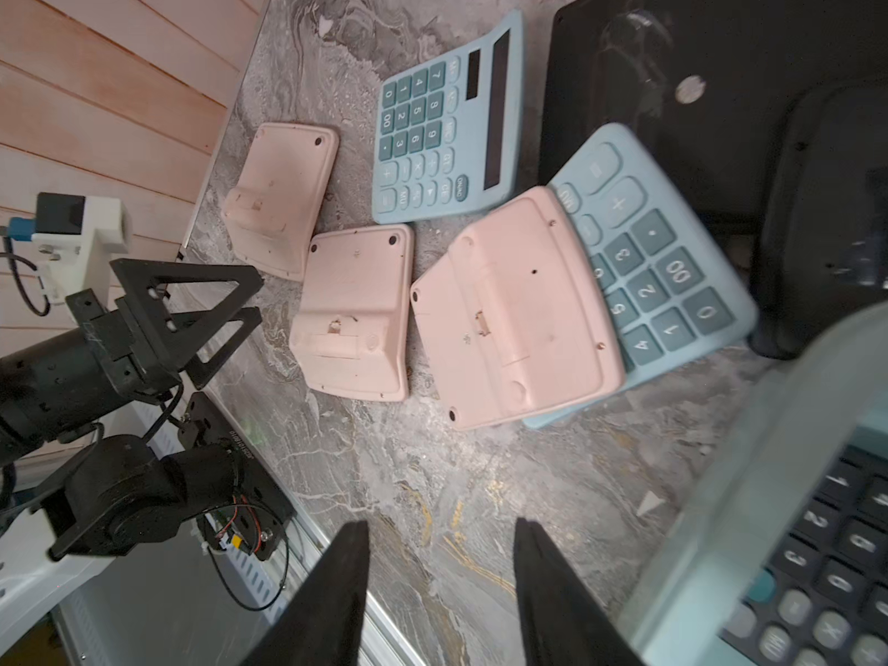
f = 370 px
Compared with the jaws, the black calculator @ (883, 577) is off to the right.
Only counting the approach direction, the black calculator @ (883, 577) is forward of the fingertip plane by 1.7 in.
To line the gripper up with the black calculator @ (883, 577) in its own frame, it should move 7.7 in right and 3.1 in down.
